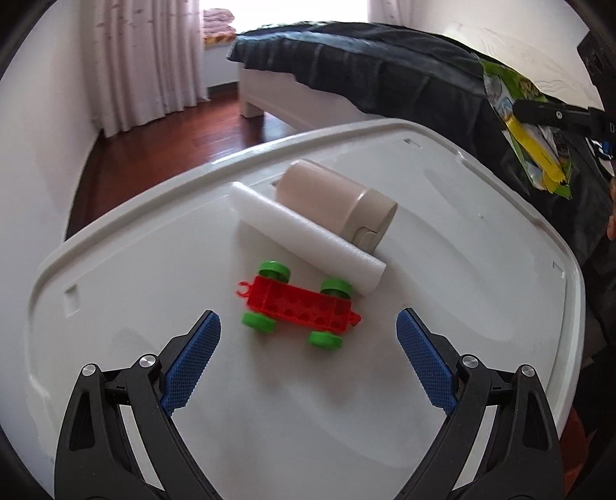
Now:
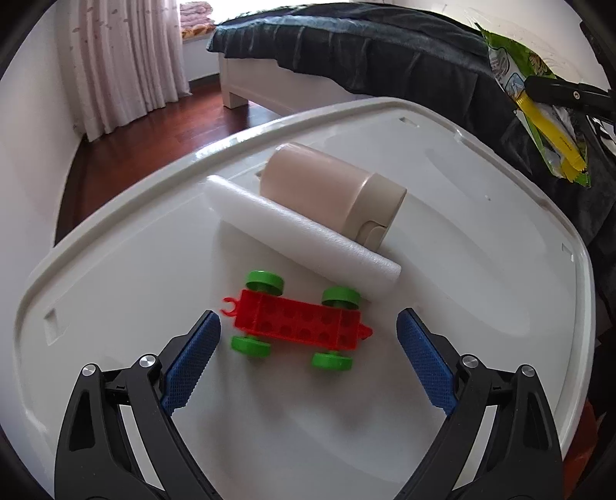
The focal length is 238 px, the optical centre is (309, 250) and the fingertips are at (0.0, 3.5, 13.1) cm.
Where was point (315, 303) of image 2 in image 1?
[314, 291]
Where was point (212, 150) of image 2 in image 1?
[232, 159]
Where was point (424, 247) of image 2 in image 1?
[413, 254]
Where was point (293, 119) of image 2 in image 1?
[306, 136]
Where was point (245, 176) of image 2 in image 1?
[262, 184]
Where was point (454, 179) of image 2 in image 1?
[449, 197]
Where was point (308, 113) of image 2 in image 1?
[321, 131]
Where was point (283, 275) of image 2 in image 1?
[290, 267]
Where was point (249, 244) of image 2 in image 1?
[263, 240]
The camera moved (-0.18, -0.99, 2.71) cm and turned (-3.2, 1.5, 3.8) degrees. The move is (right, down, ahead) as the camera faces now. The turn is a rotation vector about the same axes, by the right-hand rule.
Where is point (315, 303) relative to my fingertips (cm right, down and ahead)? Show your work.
Match in image 1: (314, 291)
Lens distortion: small
Corrected for the turn = (314, 291) rotated by (3.2, -1.5, -3.8) degrees = (310, 277)
Shift in y = 277 - 303 = -26 px
Pixels from centre = 277 - 250 = 27 px
Depth = (focal length * move down - pixels from centre * move ahead) / shift = (238 * (-0.99) - 27 * 2.71) / (-26) = (-235.62 - 73.17) / (-26) = -308.79 / (-26) = 11.9 cm
Right of the camera = (x - centre x) * depth / focal length = (315 - 309) * 11.9 / 238 = 0.3 cm
Down from the camera = (y - centre y) * depth / focal length = (303 - 250) * 11.9 / 238 = 2.7 cm
From the fingertips = (right, down, depth) - fingertips = (0.3, 2.7, 11.9) - (0.0, 3.5, 13.1) = (0.3, -0.8, -1.2) cm
Between the fingers? maybe
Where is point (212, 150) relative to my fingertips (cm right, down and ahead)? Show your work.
Match in image 1: (232, 159)
Lens distortion: too large to triangulate
Estimated depth ~ 19.4 cm
Right of the camera ~ -9.1 cm
Down from the camera ~ -9.3 cm
From the fingertips = (right, down, depth) - fingertips = (-9.1, -9.3, 19.4) - (0.0, 3.5, 13.1) = (-9.1, -12.8, 6.3) cm
Between the fingers? no
